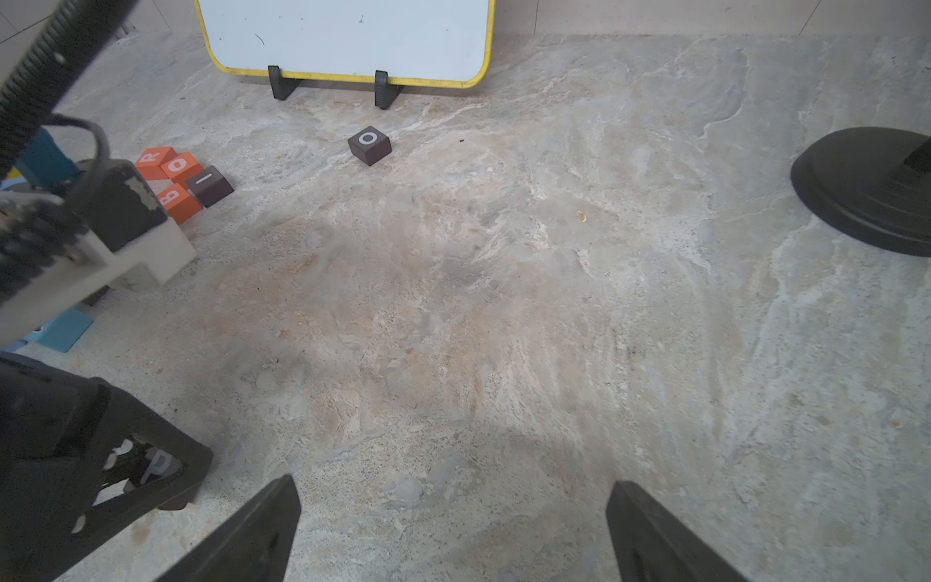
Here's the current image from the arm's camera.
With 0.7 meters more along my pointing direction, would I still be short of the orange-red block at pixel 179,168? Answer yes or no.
no
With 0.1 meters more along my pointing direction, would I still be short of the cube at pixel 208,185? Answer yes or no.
yes
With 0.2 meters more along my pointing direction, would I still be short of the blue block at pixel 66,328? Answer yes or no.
no
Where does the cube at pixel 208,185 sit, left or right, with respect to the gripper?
left
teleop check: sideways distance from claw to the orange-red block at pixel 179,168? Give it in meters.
0.277 to the left
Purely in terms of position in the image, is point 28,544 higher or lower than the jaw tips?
lower
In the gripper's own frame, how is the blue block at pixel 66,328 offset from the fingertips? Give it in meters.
0.292 to the left / 0.033 down / 0.148 forward
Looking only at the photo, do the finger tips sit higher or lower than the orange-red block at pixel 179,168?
lower
